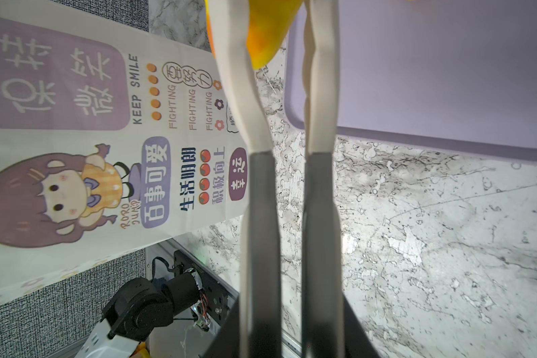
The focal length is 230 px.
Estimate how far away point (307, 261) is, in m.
0.06
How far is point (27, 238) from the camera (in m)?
0.17
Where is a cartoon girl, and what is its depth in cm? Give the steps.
Position in the image: (44, 201)
Edges: (50, 153), (66, 242)
Span in the image = sqrt((66 - 50)**2 + (242 - 153)**2) = 90 px
True span ~ 7.2 cm
Distance from the camera = focal length * true span / span in the image = 230 * 7.2 / 90 = 18.4 cm
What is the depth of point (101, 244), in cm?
21.3
